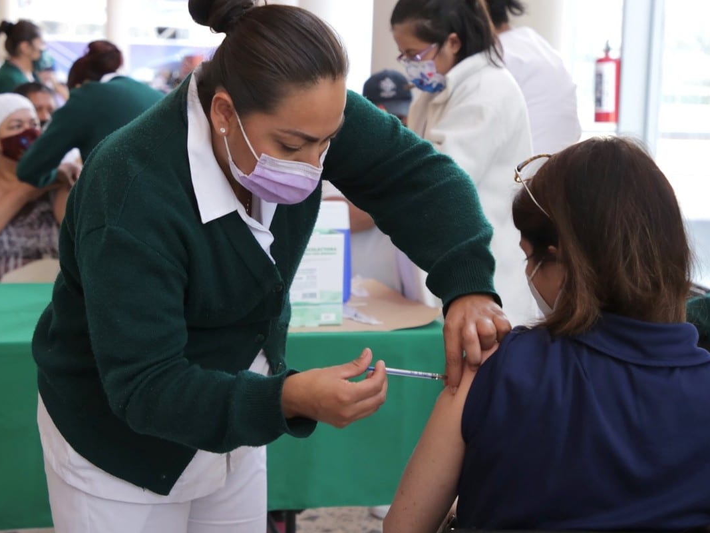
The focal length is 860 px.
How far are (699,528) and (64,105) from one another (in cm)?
244

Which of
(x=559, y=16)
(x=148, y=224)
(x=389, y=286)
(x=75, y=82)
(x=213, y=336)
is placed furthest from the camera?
(x=559, y=16)

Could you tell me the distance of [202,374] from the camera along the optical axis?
0.95 meters

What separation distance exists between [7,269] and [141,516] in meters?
1.72

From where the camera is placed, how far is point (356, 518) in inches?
104

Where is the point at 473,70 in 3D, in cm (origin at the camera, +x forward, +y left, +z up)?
(221, -31, 50)

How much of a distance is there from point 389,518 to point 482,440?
183mm

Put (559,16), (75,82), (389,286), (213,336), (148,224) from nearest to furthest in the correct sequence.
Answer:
(148,224)
(213,336)
(389,286)
(75,82)
(559,16)

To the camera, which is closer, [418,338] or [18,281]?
[418,338]

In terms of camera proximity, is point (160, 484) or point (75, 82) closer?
point (160, 484)

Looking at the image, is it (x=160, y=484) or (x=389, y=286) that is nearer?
(x=160, y=484)

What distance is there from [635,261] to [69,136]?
88.8 inches

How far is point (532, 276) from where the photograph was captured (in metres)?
1.15

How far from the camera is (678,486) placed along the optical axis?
101 cm

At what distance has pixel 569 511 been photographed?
39.8 inches

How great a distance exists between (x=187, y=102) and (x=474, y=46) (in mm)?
1366

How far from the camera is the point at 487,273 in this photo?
1.18 m

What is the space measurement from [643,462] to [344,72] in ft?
1.88

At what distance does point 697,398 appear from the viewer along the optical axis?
1.00 m

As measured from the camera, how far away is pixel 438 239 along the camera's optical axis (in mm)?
1210

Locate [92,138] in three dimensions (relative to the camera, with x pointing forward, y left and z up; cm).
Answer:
(286, 88, 43)

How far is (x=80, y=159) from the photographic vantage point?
12.0 feet

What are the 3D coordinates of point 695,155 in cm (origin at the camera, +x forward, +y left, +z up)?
(415, -165, 54)
